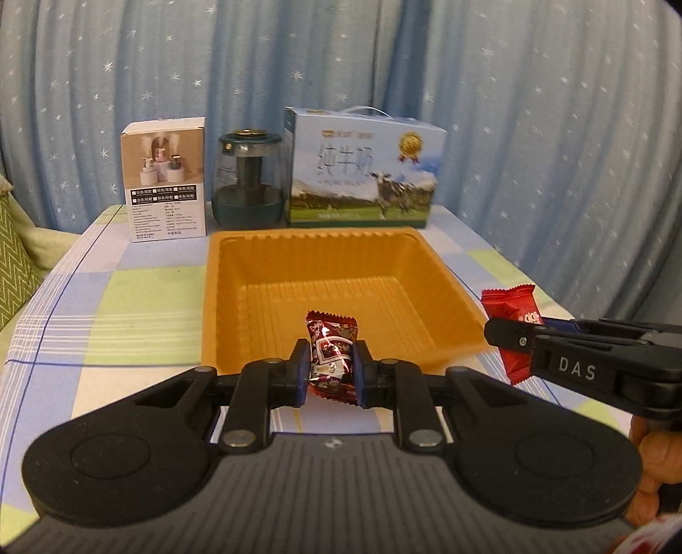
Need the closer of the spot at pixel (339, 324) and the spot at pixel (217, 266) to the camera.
spot at pixel (339, 324)
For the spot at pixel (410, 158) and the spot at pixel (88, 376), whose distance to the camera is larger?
spot at pixel (410, 158)
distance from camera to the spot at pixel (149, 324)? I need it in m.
0.322
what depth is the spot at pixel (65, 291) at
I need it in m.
0.330
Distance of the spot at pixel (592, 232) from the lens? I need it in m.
0.828
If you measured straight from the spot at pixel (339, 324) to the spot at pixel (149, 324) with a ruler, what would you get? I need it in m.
0.272
